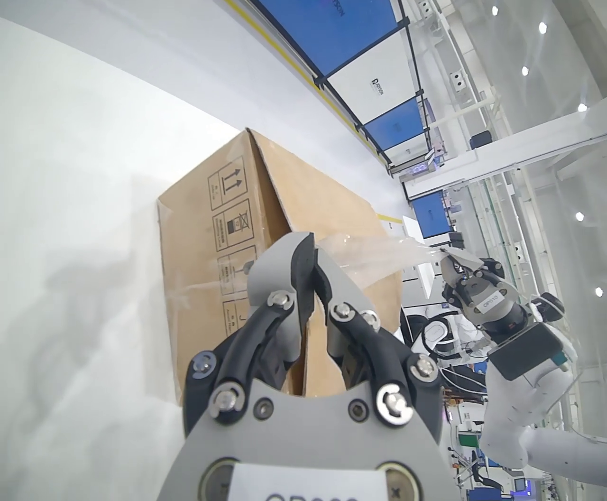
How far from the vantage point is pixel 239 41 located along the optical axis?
1.601m

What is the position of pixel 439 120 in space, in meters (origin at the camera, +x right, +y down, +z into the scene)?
(2.872, -2.878, 4.870)

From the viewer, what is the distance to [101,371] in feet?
0.619

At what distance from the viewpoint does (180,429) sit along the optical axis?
8.87 inches

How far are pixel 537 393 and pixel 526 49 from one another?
704.4cm

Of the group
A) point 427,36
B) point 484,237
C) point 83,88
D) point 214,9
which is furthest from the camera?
point 484,237

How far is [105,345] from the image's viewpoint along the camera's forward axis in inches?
7.72

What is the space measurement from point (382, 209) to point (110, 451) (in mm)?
4163

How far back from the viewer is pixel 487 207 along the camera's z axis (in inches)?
215.18

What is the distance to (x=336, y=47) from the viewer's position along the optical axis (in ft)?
7.518

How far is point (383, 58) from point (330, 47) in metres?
0.705

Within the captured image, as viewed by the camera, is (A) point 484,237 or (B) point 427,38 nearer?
(B) point 427,38

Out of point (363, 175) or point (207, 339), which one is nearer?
point (207, 339)

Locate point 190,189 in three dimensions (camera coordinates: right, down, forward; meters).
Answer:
(-0.121, -0.063, 0.228)

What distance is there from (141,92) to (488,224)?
7.048m

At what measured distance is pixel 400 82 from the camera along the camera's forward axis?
2.967 m

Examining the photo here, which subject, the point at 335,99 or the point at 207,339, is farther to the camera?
the point at 335,99

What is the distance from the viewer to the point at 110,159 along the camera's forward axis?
0.235 metres

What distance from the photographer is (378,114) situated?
3.545 metres

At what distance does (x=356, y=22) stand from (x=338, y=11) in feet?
0.758

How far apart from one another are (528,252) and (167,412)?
23.644 feet

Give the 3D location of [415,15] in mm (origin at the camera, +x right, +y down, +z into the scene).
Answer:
(2013, -4499, 3960)

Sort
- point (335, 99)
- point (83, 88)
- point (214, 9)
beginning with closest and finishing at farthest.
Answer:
point (83, 88), point (214, 9), point (335, 99)
